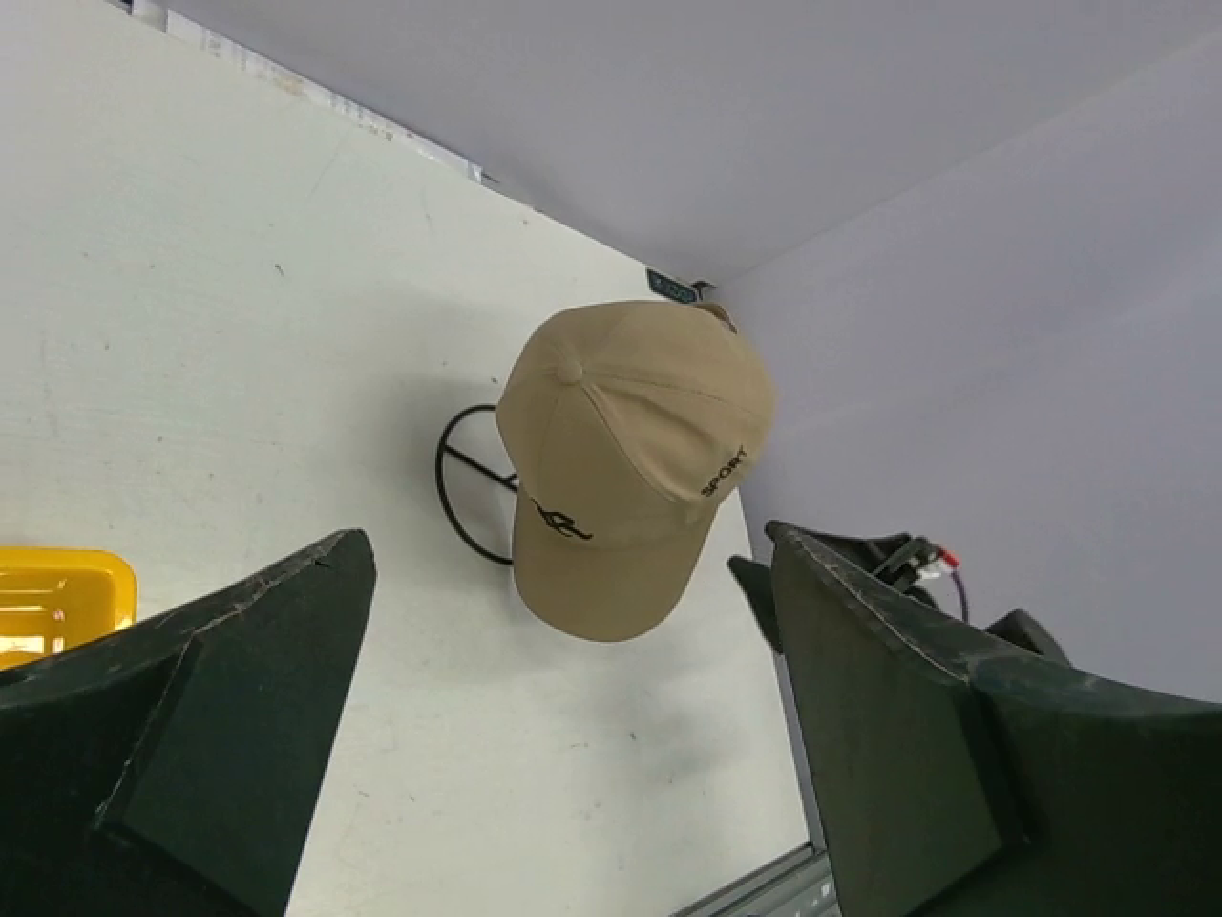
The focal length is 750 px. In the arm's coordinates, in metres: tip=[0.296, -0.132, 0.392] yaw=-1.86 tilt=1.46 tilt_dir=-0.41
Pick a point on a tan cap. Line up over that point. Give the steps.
Tan cap: at (638, 405)
Going straight down, the gripper lands at: (34, 750)
Error right in the picture: about 0.205 m
Error up in the picture: about 0.207 m
Picture right, in the arm's axes = (cos(yaw), sin(yaw)) = (cos(-1.86), sin(-1.86)) = (-0.285, -0.958)
Picture up, in the arm's axes = (-sin(yaw), cos(yaw)) = (0.958, -0.285)
Move = error right * picture right + error up * picture up = 0.205 * (-0.285, -0.958) + 0.207 * (0.958, -0.285) = (0.140, -0.255) m
New position = tip + move = (0.296, -0.132) + (0.140, -0.255) = (0.436, -0.387) m
Length of the move = sqrt(0.140^2 + (-0.255)^2) = 0.291 m
Already lined up (within 0.02 m)? 0.291 >= 0.02, so no
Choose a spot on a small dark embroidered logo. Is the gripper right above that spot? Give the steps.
Small dark embroidered logo: at (562, 524)
Going straight down, the gripper lands at: (34, 750)
Error right in the picture: about 0.232 m
Error up in the picture: about 0.165 m
Picture right, in the arm's axes = (cos(yaw), sin(yaw)) = (cos(-1.86), sin(-1.86)) = (-0.285, -0.958)
Picture up, in the arm's axes = (-sin(yaw), cos(yaw)) = (0.958, -0.285)
Move = error right * picture right + error up * picture up = 0.232 * (-0.285, -0.958) + 0.165 * (0.958, -0.285) = (0.092, -0.269) m
New position = tip + move = (0.296, -0.132) + (0.092, -0.269) = (0.388, -0.401) m
Length of the move = sqrt(0.092^2 + (-0.269)^2) = 0.284 m
Lined up (within 0.02 m)? 0.284 >= 0.02, so no
